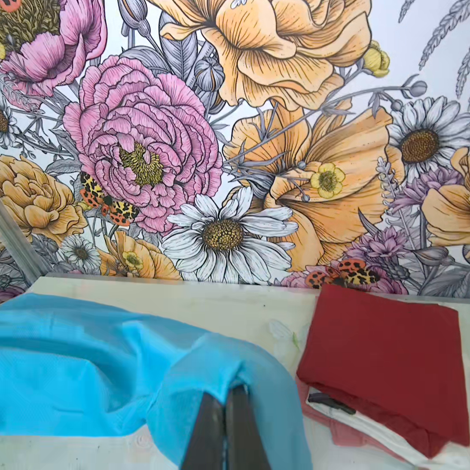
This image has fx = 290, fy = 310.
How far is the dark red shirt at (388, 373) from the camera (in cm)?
46.7
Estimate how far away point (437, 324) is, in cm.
47.9
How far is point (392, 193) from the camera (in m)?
0.509
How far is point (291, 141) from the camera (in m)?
0.507
